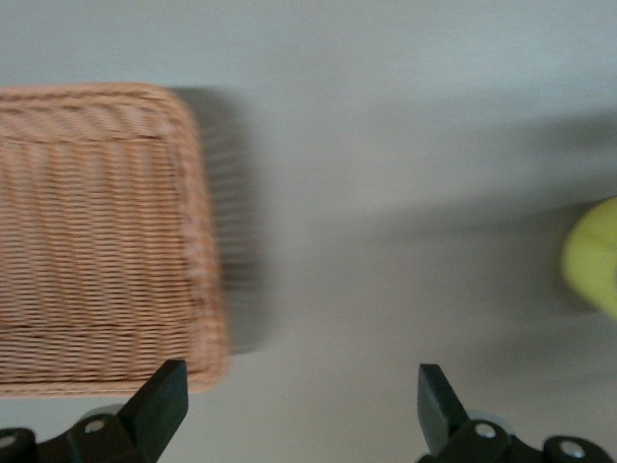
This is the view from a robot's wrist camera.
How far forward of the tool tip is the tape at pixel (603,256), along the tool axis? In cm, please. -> Approximately 16.1 cm.
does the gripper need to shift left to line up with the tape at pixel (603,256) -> No
